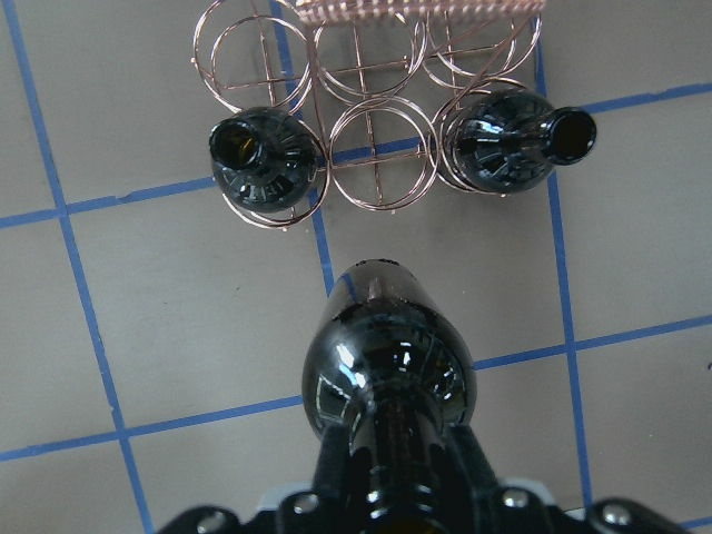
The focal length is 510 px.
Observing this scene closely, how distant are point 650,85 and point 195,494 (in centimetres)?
63.4

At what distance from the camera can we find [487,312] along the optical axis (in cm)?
53.5

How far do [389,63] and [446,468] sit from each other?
0.435m

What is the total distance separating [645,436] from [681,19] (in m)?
0.434

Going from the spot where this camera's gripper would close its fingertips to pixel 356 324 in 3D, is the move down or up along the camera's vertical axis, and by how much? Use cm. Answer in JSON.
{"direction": "up", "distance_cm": 3.5}

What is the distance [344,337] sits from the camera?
0.207 m

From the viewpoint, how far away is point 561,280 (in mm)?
533

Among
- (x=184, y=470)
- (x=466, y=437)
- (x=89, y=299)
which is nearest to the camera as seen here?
(x=466, y=437)

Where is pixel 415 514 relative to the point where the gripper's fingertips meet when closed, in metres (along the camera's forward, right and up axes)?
(-0.047, 0.001, 0.005)

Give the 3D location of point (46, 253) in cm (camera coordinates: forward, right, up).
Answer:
(50.9, -31.4, 1.0)

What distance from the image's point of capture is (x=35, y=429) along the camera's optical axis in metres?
0.538

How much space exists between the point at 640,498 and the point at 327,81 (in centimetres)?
56.8

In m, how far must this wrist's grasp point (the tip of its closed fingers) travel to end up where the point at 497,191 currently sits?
0.242

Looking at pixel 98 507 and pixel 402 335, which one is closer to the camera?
pixel 402 335

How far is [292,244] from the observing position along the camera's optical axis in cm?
51.7

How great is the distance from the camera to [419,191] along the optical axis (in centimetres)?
51.1

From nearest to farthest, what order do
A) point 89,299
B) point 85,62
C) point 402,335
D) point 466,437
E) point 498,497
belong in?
point 498,497
point 466,437
point 402,335
point 85,62
point 89,299

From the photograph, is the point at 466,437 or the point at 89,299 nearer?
the point at 466,437

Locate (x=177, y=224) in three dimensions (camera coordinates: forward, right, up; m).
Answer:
(0.509, -0.183, 0.039)

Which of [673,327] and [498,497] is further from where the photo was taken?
[673,327]

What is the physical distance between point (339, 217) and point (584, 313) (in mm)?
275

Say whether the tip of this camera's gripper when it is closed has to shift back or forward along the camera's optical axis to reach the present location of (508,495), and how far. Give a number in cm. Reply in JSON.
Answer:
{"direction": "back", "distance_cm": 4.7}

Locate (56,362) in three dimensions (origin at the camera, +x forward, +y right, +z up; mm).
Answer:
(527, -315, -101)

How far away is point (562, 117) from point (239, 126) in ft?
0.526

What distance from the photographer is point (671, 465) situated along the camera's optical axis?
573mm

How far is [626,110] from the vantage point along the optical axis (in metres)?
0.508

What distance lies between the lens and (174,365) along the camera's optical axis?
20.97 inches
